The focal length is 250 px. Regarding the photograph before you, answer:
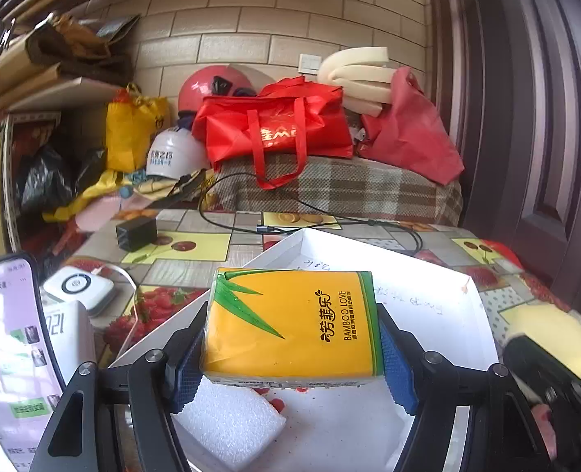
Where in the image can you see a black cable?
(316, 224)

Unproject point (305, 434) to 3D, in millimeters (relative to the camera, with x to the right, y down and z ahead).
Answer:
(9, 129, 126)

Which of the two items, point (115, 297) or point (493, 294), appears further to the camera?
point (493, 294)

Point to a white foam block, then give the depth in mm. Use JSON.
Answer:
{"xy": [230, 428], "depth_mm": 112}

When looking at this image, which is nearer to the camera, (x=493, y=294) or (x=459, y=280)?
(x=459, y=280)

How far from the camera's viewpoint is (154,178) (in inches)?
25.77

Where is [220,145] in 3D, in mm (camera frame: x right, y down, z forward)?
(-170, -220, 569)

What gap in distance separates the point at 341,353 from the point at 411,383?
30mm

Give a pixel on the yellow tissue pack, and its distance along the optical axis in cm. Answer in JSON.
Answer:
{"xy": [292, 326], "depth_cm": 9.1}

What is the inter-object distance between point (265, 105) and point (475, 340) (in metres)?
0.628

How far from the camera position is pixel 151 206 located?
1.984ft

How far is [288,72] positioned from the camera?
805mm

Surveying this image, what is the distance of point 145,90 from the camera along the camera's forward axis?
747 mm

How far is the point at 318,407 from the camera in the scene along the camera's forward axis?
14.8 cm

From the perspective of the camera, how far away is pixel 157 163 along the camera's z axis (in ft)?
2.123

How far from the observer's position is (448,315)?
25.2 centimetres

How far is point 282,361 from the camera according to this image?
8.3 cm

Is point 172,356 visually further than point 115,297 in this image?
No

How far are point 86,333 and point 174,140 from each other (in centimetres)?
63.8

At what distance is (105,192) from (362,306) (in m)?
0.789

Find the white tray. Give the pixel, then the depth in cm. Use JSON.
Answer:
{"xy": [439, 289], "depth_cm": 27.9}
